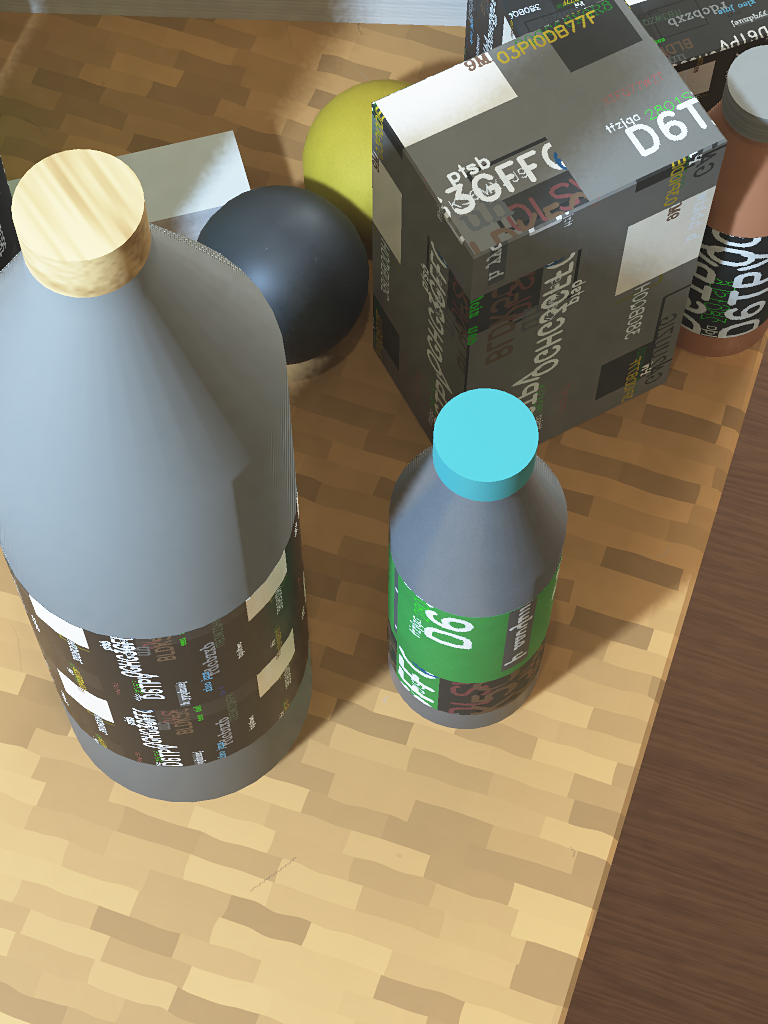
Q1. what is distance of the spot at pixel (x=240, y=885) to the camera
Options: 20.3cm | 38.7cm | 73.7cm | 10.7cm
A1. 73.7cm

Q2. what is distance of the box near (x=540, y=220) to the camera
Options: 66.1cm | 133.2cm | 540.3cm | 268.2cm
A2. 66.1cm

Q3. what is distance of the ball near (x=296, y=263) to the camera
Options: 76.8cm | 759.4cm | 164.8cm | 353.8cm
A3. 76.8cm

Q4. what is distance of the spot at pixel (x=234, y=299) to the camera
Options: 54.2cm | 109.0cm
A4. 54.2cm

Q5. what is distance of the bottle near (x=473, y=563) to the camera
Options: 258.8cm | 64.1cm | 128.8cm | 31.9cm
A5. 64.1cm

